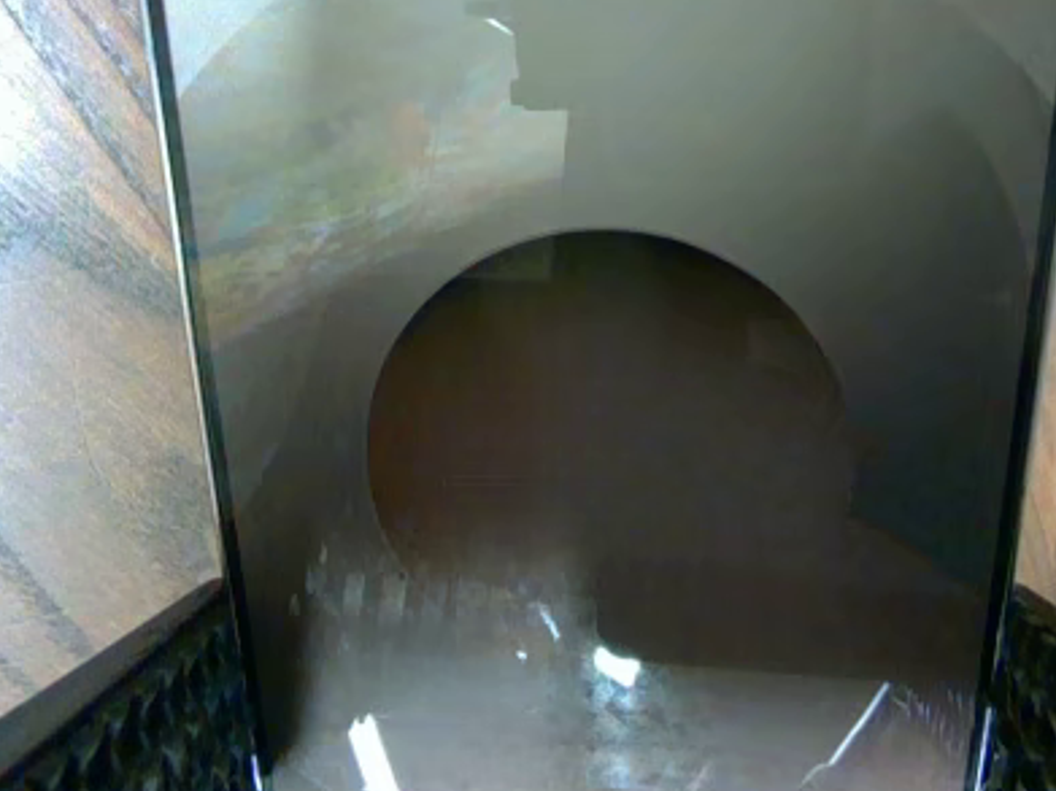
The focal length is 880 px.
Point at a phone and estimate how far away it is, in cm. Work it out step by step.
Location: (619, 133)
Edge pixels: (193, 340), (1041, 340)
Size in pixels = 1041 - 193 = 848 px
Physical size: about 8.0 cm
Depth = focal length * physical size / size in pixels = 880 * 8.0 / 848 = 8.3 cm
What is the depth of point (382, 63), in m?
0.076
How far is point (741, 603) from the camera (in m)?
0.090
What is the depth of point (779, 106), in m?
0.076
